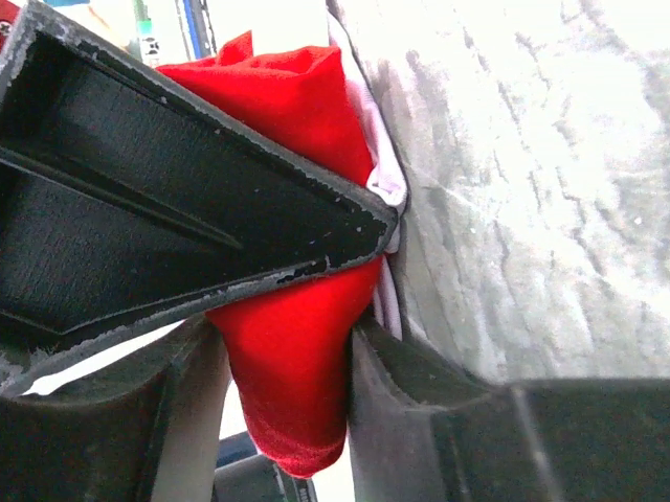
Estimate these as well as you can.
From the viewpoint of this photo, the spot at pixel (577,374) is 7.2 centimeters away.
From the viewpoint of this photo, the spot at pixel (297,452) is 12.0 centimeters away.
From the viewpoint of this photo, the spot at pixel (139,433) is 6.9 centimeters away.
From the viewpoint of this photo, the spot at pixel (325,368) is 11.1 centimeters away.
